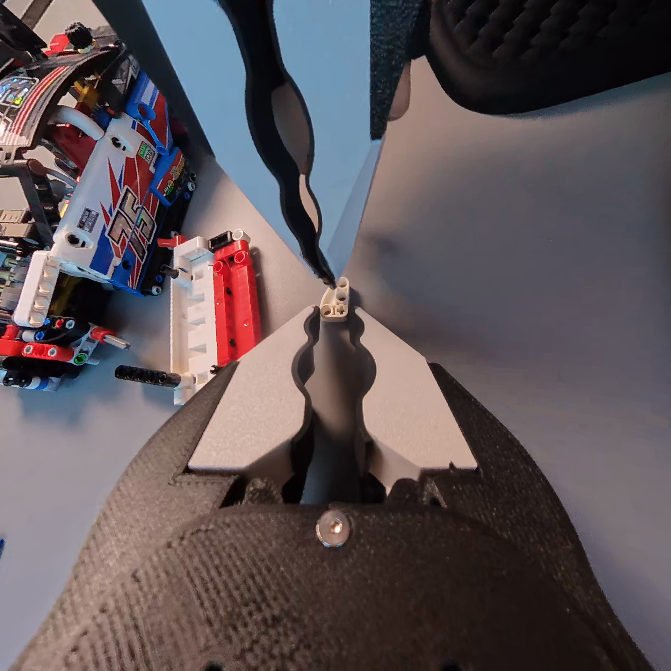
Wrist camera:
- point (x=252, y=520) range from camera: 51 mm.
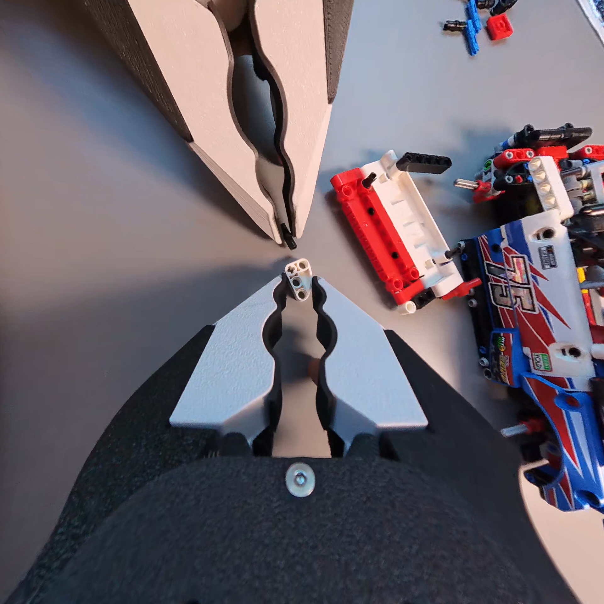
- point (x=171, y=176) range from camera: 149 mm.
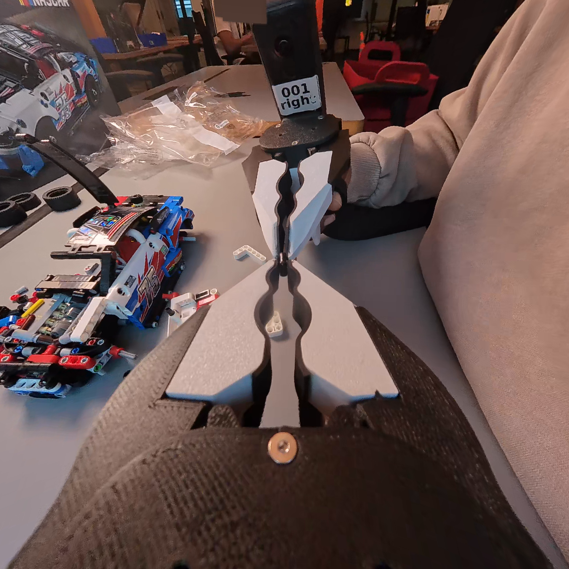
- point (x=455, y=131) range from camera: 301 mm.
